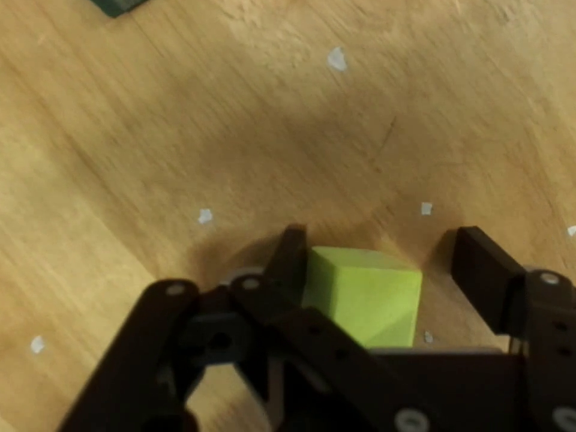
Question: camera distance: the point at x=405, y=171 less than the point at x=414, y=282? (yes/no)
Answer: No.

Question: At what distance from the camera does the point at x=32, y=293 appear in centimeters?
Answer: About 16.9cm.

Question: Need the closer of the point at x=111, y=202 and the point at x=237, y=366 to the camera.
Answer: The point at x=237, y=366.

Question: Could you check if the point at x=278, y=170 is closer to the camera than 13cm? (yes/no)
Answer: No.

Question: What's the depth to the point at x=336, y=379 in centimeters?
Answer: About 7.9cm.

